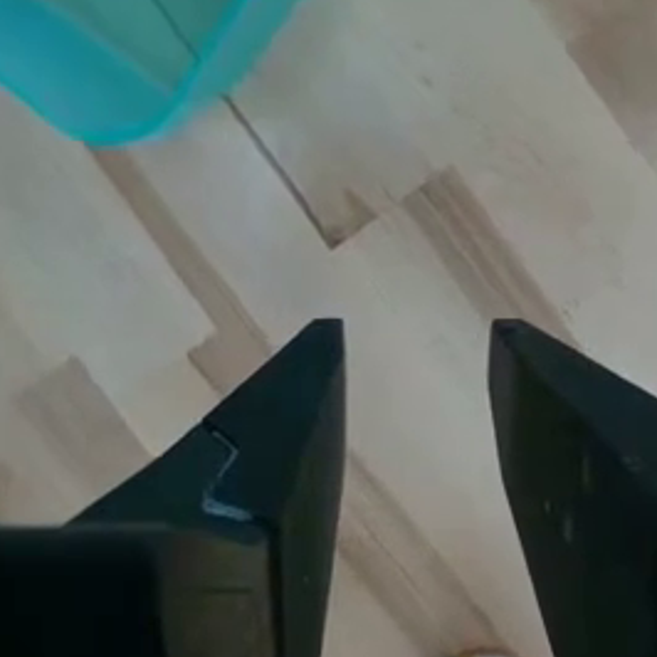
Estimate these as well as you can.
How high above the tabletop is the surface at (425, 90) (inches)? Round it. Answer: 0 in
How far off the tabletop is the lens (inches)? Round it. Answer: 9 in
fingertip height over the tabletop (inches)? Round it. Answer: 5 in
